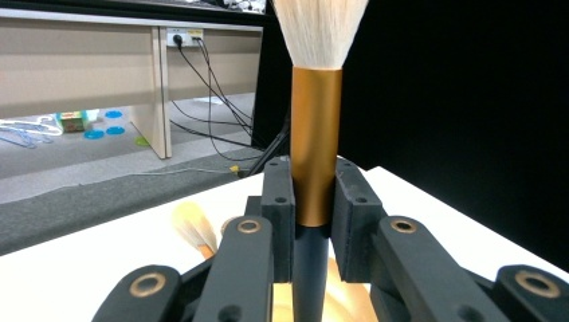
(1) Find which of the surface at (54, 69) and the white bristles seen at (320, 26) lies farther from the camera.
(A) the surface at (54, 69) (B) the white bristles seen at (320, 26)
Solution: (A) the surface at (54, 69)
(2) Quick one: depth of the surface at (65, 259)?
(A) 99.7 cm (B) 51.1 cm (C) 13.4 cm (D) 26.2 cm
Solution: (D) 26.2 cm
(3) How far does the camera sit from the surface at (375, 109)?
(A) 106.3 cm (B) 169.6 cm
Solution: (A) 106.3 cm
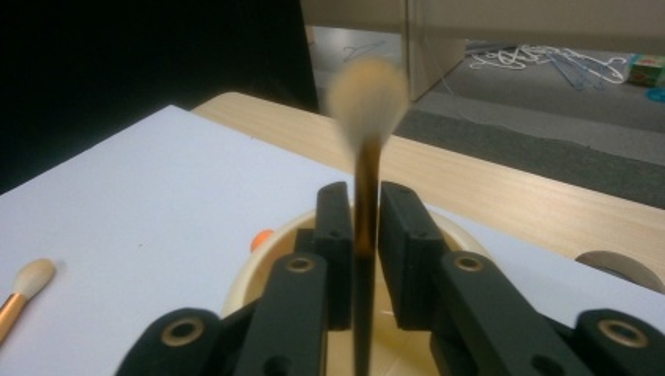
(4) Find which of the surface at (529, 65) and the holder seen at (251, 278) lies farther from the camera.
(A) the holder seen at (251, 278) (B) the surface at (529, 65)
Solution: (B) the surface at (529, 65)
(5) Quick one: depth of the surface at (187, 282)?
(A) 25.0 cm (B) 15.5 cm
Solution: (A) 25.0 cm
(6) How far does the camera sit from the surface at (124, 36)?
(A) 89.0 cm (B) 41.9 cm
Solution: (A) 89.0 cm
